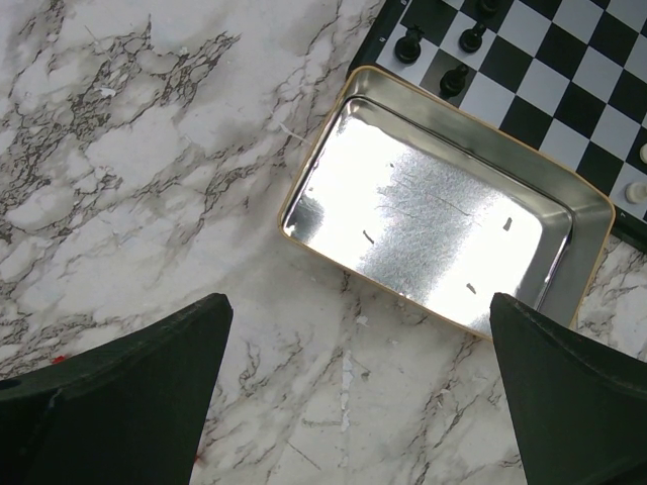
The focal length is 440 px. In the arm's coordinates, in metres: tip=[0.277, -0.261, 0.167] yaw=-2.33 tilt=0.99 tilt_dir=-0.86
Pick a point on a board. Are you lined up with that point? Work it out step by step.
Board: at (576, 63)
Going straight down, the gripper lands at: (333, 299)
Offset right in the picture ≈ 0.173 m
Offset up in the picture ≈ 0.171 m
Picture right, in the arm's axes = (cos(yaw), sin(yaw)) = (cos(-2.33), sin(-2.33)) = (-0.688, -0.725)
Picture up, in the arm's axes = (-sin(yaw), cos(yaw)) = (0.725, -0.688)
Move = offset right × picture right + offset up × picture up = 0.173 × (-0.688, -0.725) + 0.171 × (0.725, -0.688) = (0.005, -0.243) m
New position = tip + move = (0.277, -0.261) + (0.005, -0.243) = (0.282, -0.504) m
Length of the move = √(0.005² + (-0.243)²) = 0.243 m
Lined up (within 0.02 m)? 0.243 ≥ 0.02, so no
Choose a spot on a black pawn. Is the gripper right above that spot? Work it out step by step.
Black pawn: at (472, 35)
Going straight down, the gripper lands at: (333, 299)
Offset right in the picture ≈ 0.090 m
Offset up in the picture ≈ 0.179 m
Picture right, in the arm's axes = (cos(yaw), sin(yaw)) = (cos(-2.33), sin(-2.33)) = (-0.688, -0.725)
Picture up, in the arm's axes = (-sin(yaw), cos(yaw)) = (0.725, -0.688)
Move = offset right × picture right + offset up × picture up = 0.090 × (-0.688, -0.725) + 0.179 × (0.725, -0.688) = (0.068, -0.188) m
New position = tip + move = (0.277, -0.261) + (0.068, -0.188) = (0.345, -0.449) m
Length of the move = √(0.068² + (-0.188)²) = 0.200 m
Lined up (within 0.02 m)? 0.200 ≥ 0.02, so no
